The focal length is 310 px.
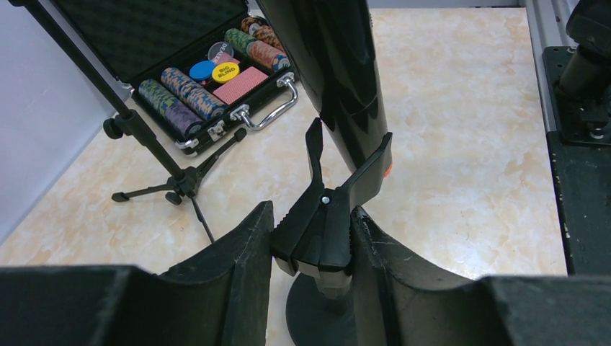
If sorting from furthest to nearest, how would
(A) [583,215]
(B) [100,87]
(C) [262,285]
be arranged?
1. (A) [583,215]
2. (B) [100,87]
3. (C) [262,285]

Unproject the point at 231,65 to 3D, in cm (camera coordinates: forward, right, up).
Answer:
(56.7, -14.4, 19.7)

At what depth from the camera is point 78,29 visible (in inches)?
19.60

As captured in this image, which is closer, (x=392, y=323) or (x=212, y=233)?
(x=392, y=323)

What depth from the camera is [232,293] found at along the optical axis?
70 mm

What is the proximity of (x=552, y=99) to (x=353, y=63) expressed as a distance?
43.7 centimetres

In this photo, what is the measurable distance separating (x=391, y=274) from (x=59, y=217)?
21.65 inches

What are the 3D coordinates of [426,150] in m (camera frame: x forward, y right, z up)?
(0.423, 0.158, 0.031)

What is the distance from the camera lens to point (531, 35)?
0.527 metres

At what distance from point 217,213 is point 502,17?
23.89 inches

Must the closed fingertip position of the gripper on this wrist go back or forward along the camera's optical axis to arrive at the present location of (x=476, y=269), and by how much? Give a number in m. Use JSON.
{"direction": "forward", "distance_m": 0.176}

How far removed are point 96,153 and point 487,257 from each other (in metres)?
0.600

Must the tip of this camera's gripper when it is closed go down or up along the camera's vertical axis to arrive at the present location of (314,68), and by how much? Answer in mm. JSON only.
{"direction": "up", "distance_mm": 65}

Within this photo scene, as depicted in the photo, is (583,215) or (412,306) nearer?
(412,306)

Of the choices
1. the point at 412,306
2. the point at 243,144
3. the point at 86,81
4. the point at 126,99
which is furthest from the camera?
the point at 126,99

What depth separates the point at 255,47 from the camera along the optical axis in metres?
0.559

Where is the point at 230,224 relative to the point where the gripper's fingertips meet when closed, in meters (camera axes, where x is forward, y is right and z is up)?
(0.254, -0.103, -0.047)

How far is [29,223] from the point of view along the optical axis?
0.457 meters

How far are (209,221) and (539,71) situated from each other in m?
0.539

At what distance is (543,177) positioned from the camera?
37.2 centimetres

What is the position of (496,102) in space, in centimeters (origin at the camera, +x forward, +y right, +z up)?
(45.2, 27.2, 10.3)

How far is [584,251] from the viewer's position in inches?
12.37

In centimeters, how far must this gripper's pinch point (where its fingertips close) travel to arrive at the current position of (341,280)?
4.0

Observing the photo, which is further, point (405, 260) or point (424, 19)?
point (424, 19)

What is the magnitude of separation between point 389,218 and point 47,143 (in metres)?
0.564

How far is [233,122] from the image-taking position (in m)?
0.486

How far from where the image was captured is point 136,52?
0.557 meters
